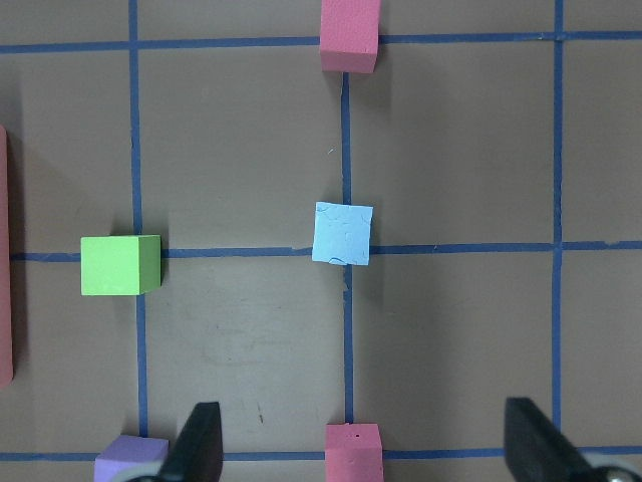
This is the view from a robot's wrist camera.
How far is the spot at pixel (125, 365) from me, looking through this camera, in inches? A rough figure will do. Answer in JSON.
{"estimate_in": 21}
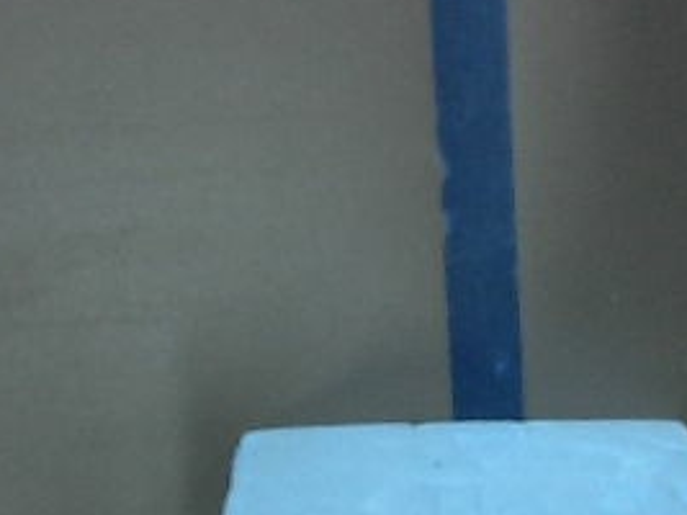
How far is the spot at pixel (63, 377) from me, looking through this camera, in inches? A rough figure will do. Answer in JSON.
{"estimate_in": 7}
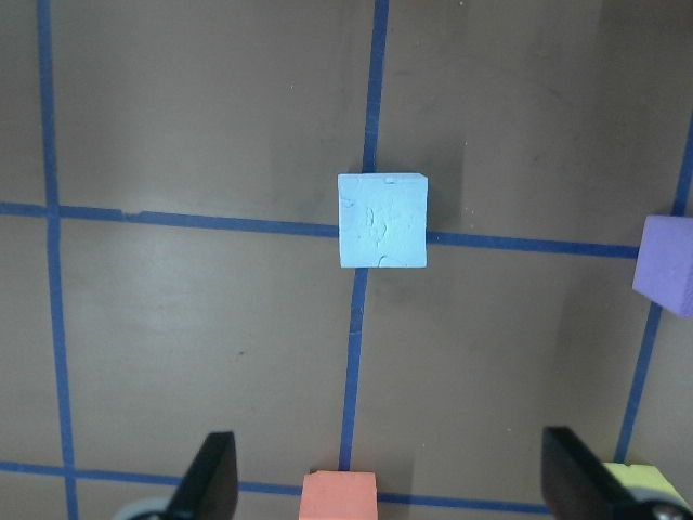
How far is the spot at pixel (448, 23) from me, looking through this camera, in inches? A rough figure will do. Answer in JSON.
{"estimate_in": 14}
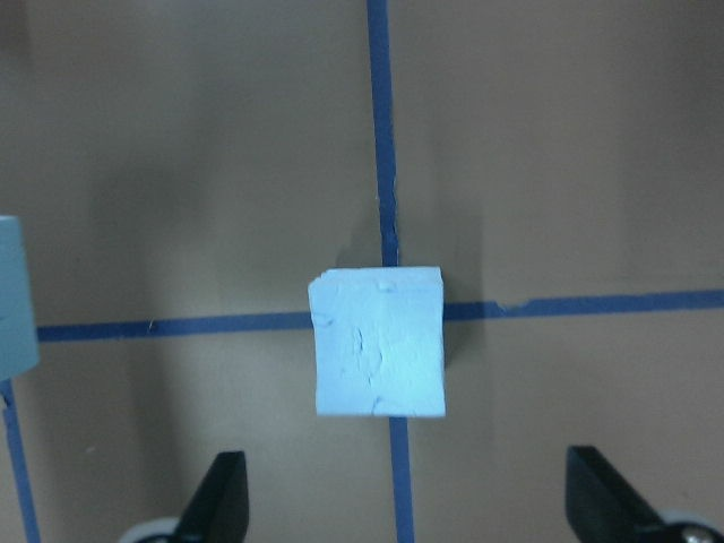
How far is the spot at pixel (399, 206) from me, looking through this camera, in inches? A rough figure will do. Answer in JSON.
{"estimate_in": 11}
